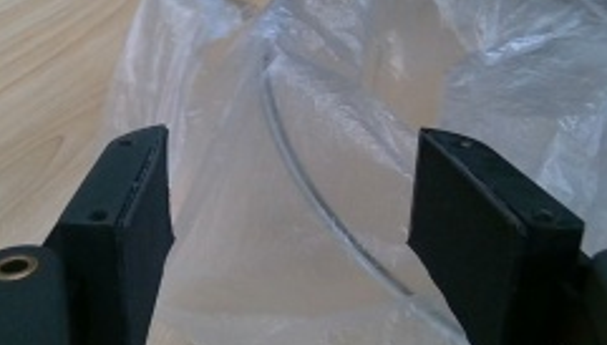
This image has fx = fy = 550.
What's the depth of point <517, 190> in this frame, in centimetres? Roughly 8.2 centimetres
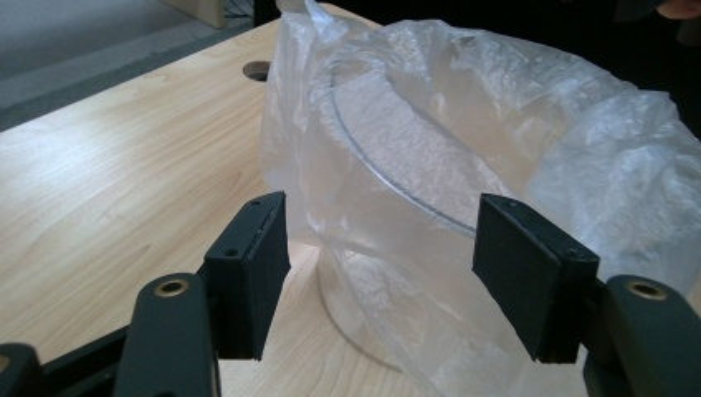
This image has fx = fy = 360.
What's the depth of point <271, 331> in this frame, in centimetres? Roughly 23.7 centimetres
